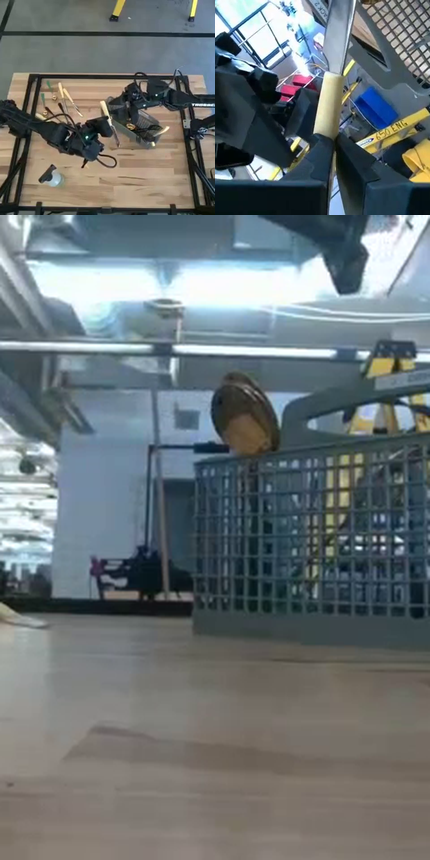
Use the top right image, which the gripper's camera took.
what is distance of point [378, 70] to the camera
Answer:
~28.7 centimeters
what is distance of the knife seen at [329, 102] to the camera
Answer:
~10.2 centimeters
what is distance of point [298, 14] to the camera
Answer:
~274.0 centimeters
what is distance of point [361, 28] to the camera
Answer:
~57.7 centimeters
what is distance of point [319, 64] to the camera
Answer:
~342.8 centimeters
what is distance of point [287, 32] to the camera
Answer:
~337.2 centimeters
